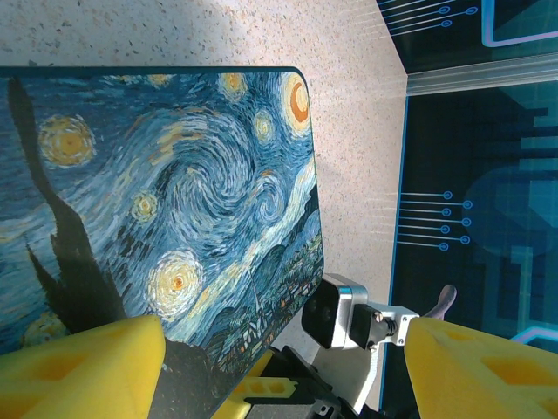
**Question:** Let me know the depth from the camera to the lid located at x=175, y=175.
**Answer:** roughly 10.9 centimetres

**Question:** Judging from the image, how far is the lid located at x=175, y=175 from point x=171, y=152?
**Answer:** roughly 0.7 centimetres

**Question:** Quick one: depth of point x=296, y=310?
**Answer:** roughly 18.5 centimetres

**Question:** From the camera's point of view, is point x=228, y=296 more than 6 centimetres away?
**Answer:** yes

